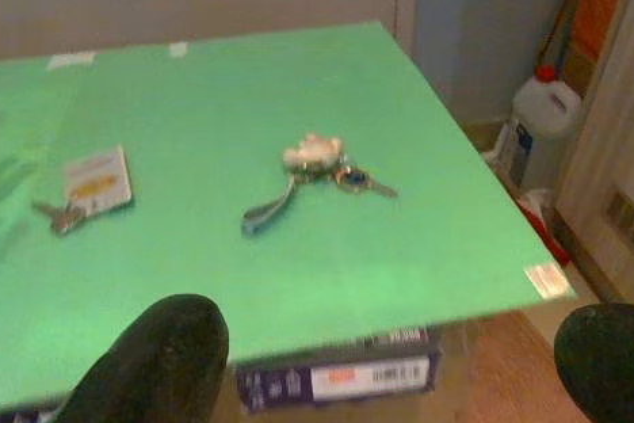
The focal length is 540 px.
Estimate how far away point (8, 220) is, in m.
0.411
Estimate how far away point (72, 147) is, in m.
0.472
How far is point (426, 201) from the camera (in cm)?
42.6
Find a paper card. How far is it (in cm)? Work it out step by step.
Pixel: (98, 180)
Edges: (65, 195), (126, 173)
Apparent span = √((126 − 65)² + (195 − 173)²) = 65 px
Actual span ≈ 4.9 cm
Depth = focal length × actual span ÷ apparent span = 540 × 4.9 ÷ 65 = 40.7 cm
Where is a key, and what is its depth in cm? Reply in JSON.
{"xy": [354, 180], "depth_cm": 43.7}
